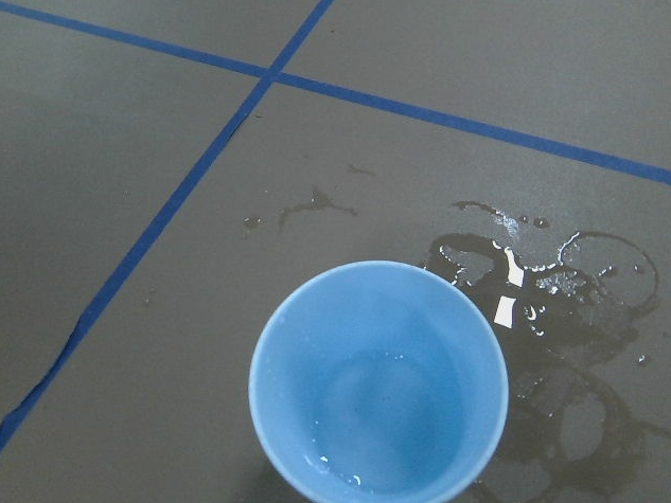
- the surface at (648, 93) camera depth: 12 inches
- the surface at (524, 333) camera distance: 9 inches
- greater camera distance (the surface at (459, 99), the surface at (24, 421)): The surface at (459, 99)
- lens-to-surface at (99, 413) distance: 9 inches
- depth order the surface at (552, 374) vs the surface at (336, 189) - farther: The surface at (336, 189)
- point-to-point distance the surface at (336, 189)–the surface at (99, 413): 7 inches
